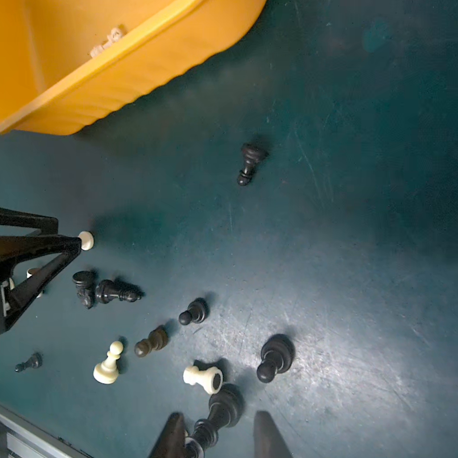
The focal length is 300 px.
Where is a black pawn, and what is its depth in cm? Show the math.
Pixel: (158, 338)
Edge pixels: (137, 355), (166, 332)
Span in the image = sqrt((166 - 137)^2 + (355 - 332)^2) = 37 px
Physical span: about 3.0 cm
Distance = focal length * physical span / span in the image = 300 * 3.0 / 37 = 24.3 cm
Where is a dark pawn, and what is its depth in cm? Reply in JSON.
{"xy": [277, 351], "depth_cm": 19.6}
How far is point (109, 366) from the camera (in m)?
0.269
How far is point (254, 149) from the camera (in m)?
0.188
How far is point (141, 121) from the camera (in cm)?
23.7
